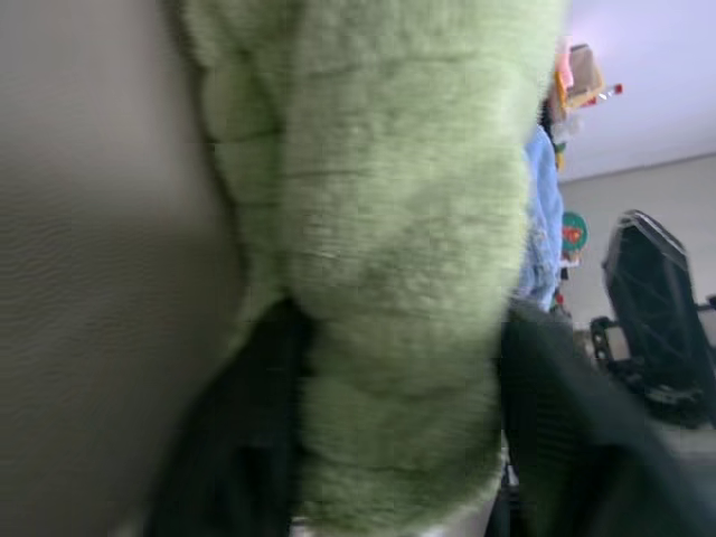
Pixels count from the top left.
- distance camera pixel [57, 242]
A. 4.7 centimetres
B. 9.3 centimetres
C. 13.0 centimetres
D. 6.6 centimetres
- D. 6.6 centimetres
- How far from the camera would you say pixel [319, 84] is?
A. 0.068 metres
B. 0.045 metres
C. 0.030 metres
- A. 0.068 metres
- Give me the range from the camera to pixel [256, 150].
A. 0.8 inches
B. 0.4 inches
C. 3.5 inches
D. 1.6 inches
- C. 3.5 inches
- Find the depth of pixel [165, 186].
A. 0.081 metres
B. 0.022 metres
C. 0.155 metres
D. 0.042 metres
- A. 0.081 metres
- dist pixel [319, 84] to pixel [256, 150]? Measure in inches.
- 1.0 inches
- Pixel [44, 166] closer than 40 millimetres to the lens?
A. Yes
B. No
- B. No
